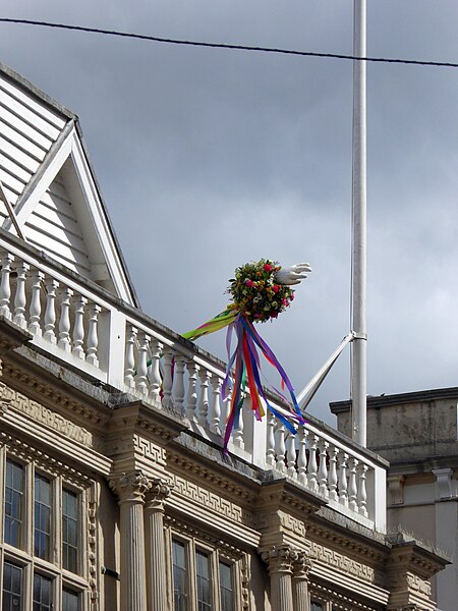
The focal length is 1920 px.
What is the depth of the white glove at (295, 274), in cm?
1964.1
